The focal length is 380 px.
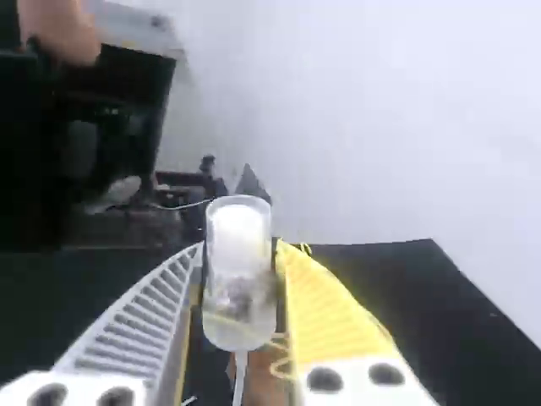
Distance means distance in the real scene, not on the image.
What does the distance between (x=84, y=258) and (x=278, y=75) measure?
92.1cm

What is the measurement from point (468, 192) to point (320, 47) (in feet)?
1.89

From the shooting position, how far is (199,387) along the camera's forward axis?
0.41 meters

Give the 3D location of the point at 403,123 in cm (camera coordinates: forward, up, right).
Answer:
(86.8, 16.8, 32.1)

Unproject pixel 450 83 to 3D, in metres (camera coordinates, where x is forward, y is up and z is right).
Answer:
(0.760, 0.225, 0.374)

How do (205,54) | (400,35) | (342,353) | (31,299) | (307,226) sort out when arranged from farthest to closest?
1. (205,54)
2. (307,226)
3. (400,35)
4. (31,299)
5. (342,353)

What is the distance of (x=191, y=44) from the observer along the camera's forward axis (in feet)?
5.55

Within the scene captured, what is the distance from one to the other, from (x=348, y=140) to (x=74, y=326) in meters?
0.79

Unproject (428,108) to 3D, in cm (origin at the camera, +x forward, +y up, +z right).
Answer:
(80.6, 18.6, 35.1)

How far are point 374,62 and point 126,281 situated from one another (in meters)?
0.75

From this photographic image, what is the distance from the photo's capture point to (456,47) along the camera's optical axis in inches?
29.40

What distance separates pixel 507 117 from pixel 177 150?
4.816ft

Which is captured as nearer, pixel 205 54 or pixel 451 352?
pixel 451 352

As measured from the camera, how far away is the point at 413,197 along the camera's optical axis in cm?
86.0

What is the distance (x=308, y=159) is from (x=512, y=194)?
1.897 ft

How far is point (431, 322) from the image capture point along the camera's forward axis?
24.13 inches

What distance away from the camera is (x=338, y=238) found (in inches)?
42.47

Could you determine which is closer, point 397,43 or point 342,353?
point 342,353

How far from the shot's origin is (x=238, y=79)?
4.743ft

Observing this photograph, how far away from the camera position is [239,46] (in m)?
1.42

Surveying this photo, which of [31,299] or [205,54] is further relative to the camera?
[205,54]

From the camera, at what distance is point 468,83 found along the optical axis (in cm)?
73.0

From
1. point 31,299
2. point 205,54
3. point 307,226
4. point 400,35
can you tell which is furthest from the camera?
point 205,54
